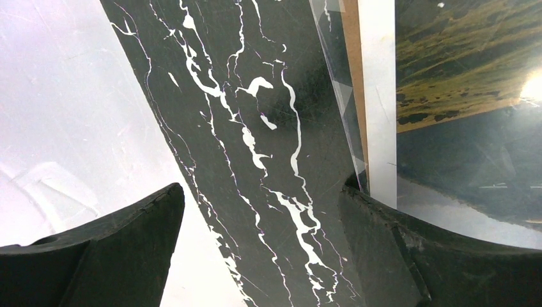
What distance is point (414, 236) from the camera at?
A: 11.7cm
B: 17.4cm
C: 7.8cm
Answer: C
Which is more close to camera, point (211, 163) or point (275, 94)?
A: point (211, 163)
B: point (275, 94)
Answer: B
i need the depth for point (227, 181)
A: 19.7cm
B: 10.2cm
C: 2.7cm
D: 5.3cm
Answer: A
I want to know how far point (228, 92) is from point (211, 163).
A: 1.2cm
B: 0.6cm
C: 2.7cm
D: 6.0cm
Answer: D
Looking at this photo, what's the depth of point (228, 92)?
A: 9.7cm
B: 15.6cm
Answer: B
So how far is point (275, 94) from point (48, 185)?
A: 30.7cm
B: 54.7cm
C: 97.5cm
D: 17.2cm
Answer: D
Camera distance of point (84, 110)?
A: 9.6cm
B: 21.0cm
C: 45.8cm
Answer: B
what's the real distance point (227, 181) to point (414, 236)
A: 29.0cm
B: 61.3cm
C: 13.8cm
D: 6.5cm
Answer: C
